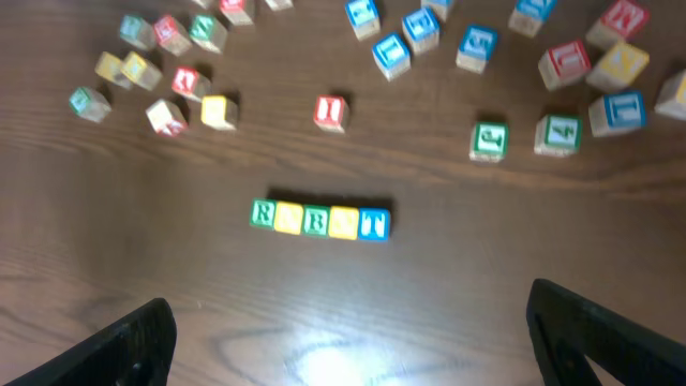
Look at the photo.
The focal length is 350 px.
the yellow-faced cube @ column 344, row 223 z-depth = 36.3 cm.
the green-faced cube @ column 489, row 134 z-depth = 34.0 cm.
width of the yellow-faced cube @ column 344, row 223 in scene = 3.1 cm.
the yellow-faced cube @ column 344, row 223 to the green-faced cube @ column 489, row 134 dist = 16.9 cm.
